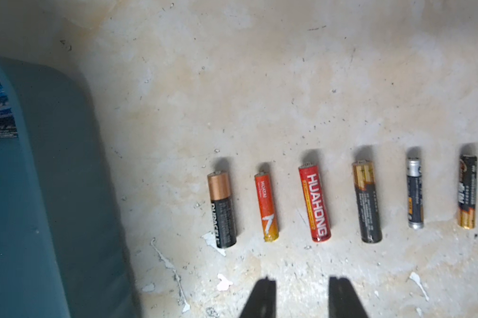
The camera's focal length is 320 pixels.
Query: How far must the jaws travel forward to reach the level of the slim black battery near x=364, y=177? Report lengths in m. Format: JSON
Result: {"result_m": 0.105}
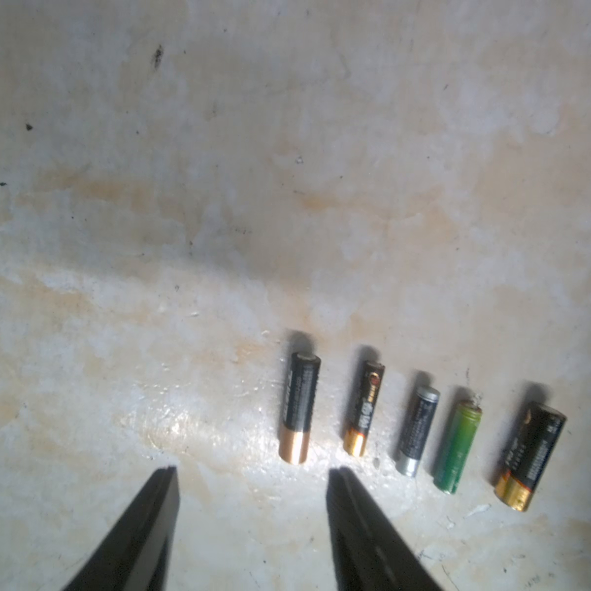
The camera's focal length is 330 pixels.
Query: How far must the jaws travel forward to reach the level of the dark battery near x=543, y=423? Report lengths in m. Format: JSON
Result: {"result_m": 0.049}
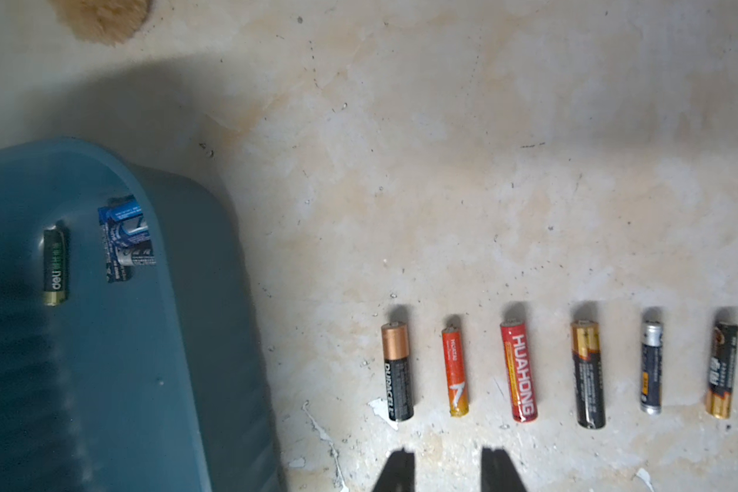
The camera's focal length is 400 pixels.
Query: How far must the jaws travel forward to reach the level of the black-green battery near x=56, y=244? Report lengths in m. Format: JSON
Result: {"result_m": 0.153}
